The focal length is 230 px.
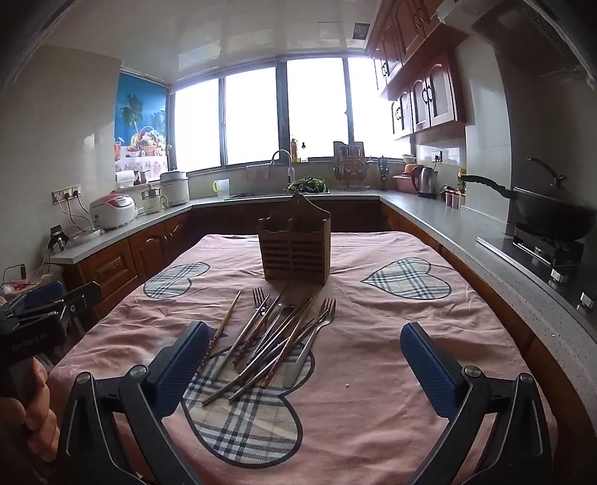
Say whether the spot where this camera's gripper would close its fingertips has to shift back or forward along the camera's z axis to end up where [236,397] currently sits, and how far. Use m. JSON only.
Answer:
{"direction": "forward", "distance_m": 0.111}

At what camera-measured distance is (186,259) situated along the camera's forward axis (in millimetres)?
687

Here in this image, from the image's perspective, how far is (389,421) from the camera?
202 mm

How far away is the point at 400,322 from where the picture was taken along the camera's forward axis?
37.8 centimetres

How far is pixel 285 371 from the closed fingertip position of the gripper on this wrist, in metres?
0.20

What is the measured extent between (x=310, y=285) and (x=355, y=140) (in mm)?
2061

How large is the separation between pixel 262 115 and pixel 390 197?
5.250 ft

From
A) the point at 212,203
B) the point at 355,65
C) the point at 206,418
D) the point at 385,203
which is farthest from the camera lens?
the point at 355,65

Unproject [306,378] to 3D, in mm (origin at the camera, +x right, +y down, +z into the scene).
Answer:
(4, 165, 279)

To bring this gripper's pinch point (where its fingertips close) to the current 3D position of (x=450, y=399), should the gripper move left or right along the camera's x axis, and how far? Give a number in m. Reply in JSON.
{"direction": "right", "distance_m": 0.051}

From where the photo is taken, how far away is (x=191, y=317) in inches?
15.49

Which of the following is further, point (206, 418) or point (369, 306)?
point (369, 306)

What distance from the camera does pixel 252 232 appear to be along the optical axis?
64.63 inches

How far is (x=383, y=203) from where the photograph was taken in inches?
56.97

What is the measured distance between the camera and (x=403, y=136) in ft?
4.94

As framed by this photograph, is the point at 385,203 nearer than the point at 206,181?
Yes

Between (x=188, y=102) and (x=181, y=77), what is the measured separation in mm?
350

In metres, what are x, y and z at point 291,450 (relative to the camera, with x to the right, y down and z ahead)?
(-0.013, 0.201, 0.174)

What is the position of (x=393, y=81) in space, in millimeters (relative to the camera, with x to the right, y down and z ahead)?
(636, -1225, 1178)

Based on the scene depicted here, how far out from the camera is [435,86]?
0.88 metres

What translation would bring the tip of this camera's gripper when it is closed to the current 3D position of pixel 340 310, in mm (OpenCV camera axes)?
(70, 68, 302)

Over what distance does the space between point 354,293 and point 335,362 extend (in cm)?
19.4

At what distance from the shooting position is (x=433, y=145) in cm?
145.9

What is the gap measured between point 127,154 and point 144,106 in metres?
0.58

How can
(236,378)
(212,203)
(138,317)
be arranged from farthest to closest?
(212,203) → (138,317) → (236,378)

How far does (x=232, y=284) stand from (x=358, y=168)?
165.1 cm
